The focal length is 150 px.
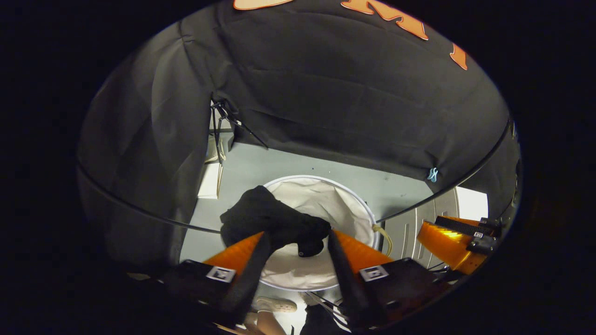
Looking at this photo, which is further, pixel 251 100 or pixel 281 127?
pixel 281 127

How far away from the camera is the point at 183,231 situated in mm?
608

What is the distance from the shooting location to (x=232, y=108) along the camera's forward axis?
0.76 metres

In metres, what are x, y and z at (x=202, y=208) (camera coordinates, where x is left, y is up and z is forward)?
(0.611, -0.284, 0.783)

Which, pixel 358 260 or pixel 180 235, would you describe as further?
pixel 180 235

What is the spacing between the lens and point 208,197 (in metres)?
0.82

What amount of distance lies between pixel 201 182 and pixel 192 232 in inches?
14.97

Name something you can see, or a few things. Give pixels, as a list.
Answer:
- white laundry hamper (344, 195)

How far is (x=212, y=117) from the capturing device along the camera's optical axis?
2.399 feet

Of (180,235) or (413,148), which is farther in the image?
(413,148)

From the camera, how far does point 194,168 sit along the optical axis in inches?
28.97

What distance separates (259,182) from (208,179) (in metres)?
0.35

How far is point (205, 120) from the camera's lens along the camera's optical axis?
674mm

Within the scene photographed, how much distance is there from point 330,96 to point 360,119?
8.51 inches

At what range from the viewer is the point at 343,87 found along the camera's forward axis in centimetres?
55.9

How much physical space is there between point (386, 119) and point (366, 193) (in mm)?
579

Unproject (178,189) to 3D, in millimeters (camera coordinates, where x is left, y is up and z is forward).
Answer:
(682, -129, 641)

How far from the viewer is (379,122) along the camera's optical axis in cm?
67.9
